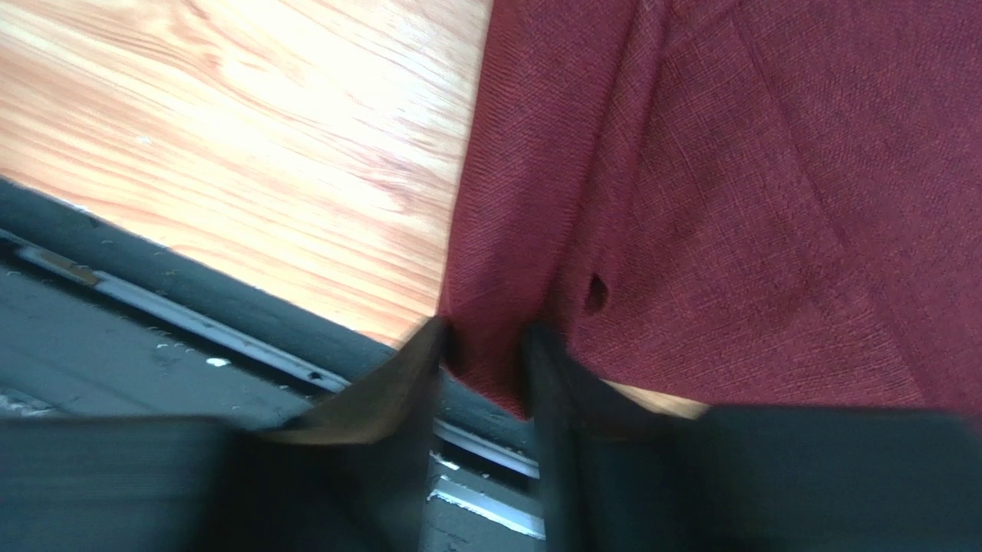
sideways move to the black rail near (176, 317) - left by 5.1 inches
